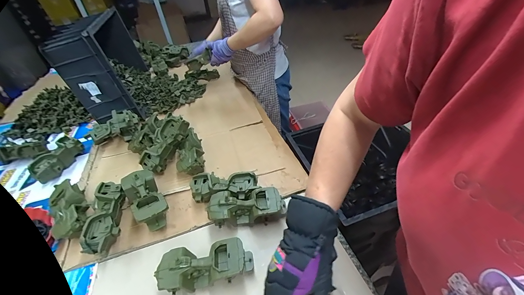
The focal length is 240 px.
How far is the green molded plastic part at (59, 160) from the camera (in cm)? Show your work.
Edges: (35, 179), (76, 139)
Actual size ≈ 19.6 cm
Size in pixels = √((76 − 35)² + (179 − 139)²) = 57 px
Depth = focal length × actual size ÷ size in pixels = 240 × 19.6 ÷ 57 = 82.5 cm
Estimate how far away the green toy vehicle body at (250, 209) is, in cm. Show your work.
Edges: (206, 211), (285, 204)
Actual size ≈ 19.5 cm
Size in pixels = √((285 − 206)² + (211 − 204)²) = 79 px
Depth = focal length × actual size ÷ size in pixels = 240 × 19.5 ÷ 79 = 59.2 cm
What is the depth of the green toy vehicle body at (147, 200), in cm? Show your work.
Edges: (132, 172), (159, 229)
Actual size ≈ 16.6 cm
Size in pixels = √((159 − 132)² + (229 − 172)²) = 63 px
Depth = focal length × actual size ÷ size in pixels = 240 × 16.6 ÷ 63 = 63.2 cm
